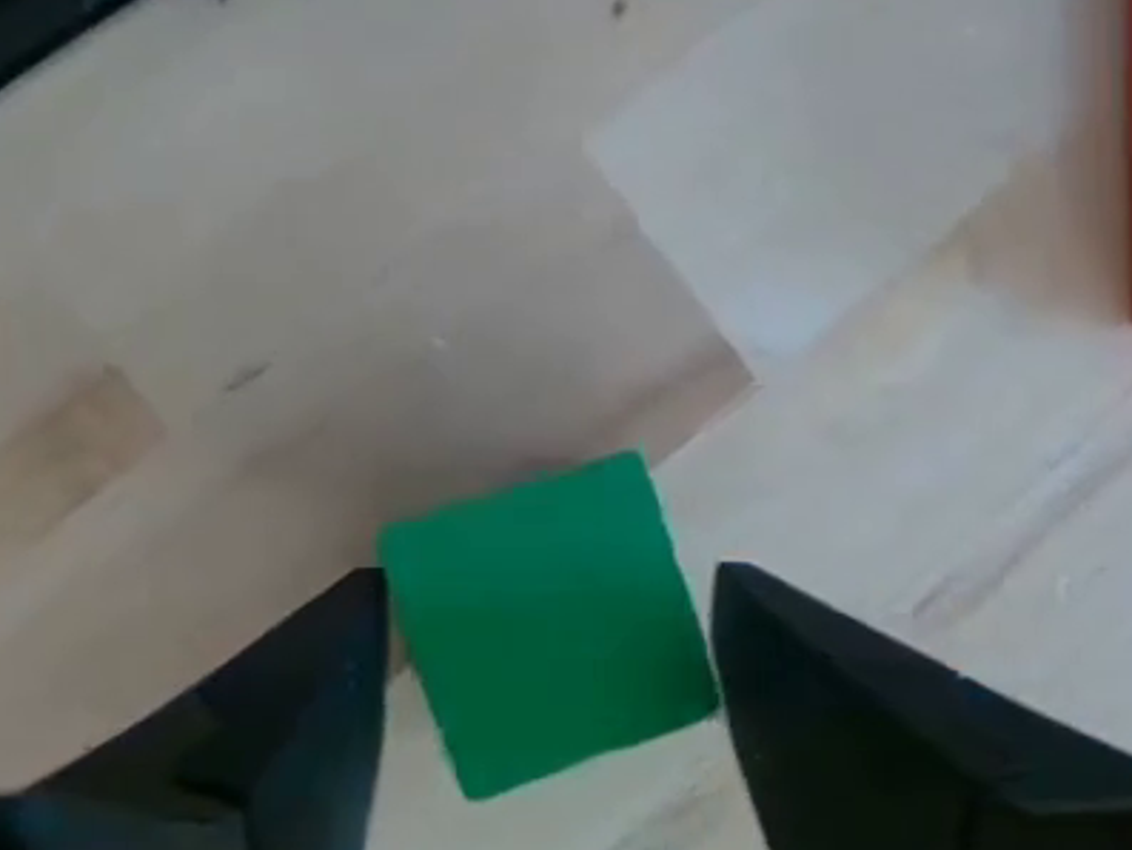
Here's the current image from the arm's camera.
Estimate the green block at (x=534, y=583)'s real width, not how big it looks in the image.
0.029 meters.
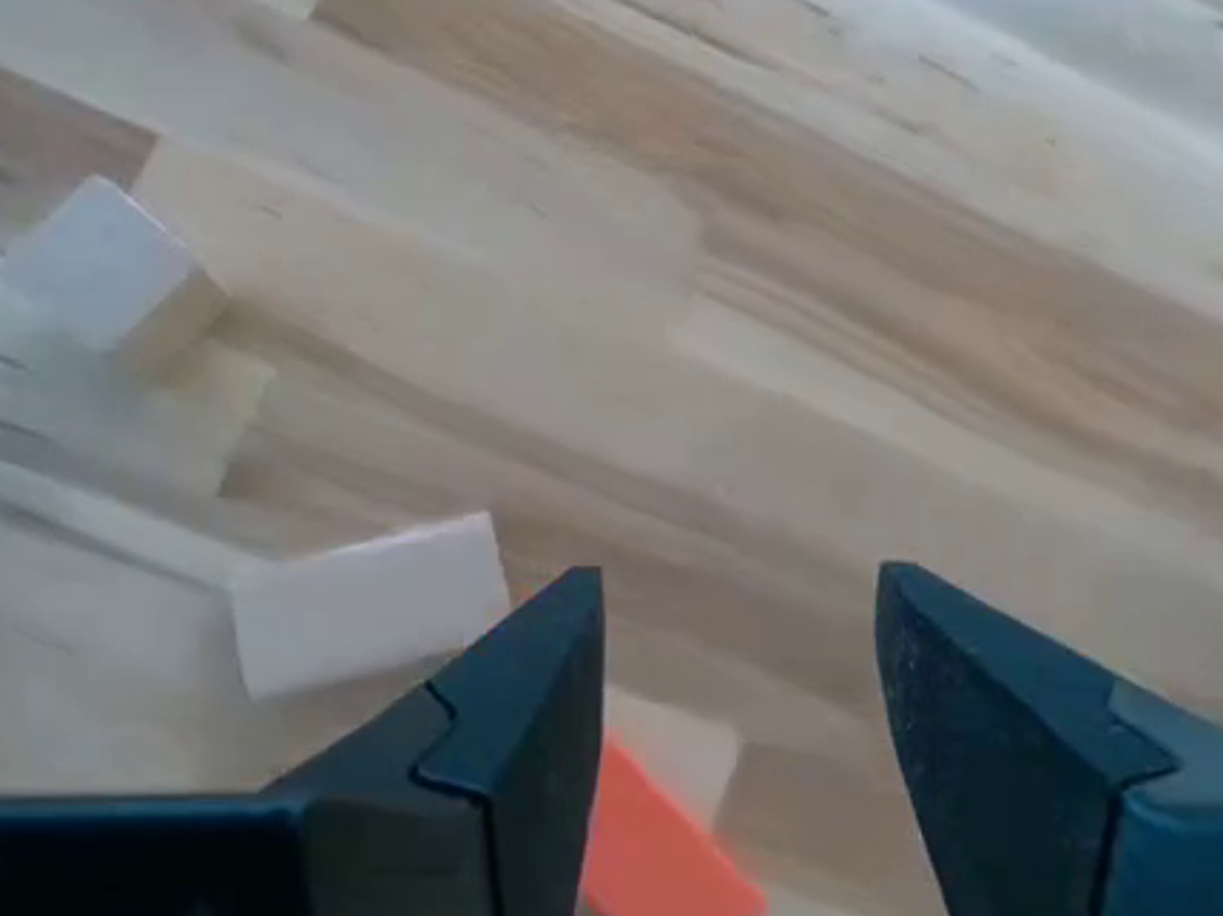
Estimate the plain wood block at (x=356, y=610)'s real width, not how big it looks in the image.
0.030 meters.
